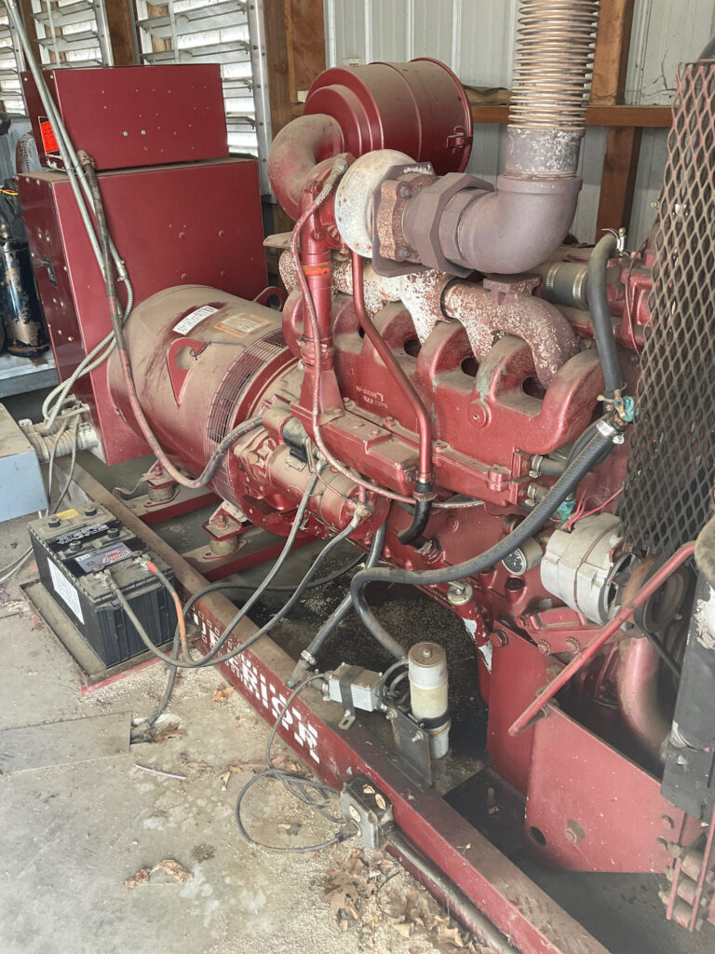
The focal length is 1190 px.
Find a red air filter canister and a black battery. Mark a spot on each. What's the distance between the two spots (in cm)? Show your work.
Red air filter canister: pixel (398, 111), depth: about 272.2 cm
Black battery: pixel (89, 588), depth: about 303.1 cm
Gap across the image: about 136.3 cm
Depth gap = 303.1 - 272.2 = 30.9 cm
Straight-line distance = sqrt(gap across the image^2 + depth gap^2) = sqrt(136.3^2 + 30.9^2) = 139.8 cm
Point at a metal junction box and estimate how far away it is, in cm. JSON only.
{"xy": [132, 115], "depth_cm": 357.4}
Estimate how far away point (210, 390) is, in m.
3.076
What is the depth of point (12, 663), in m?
3.228
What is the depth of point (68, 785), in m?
2.813
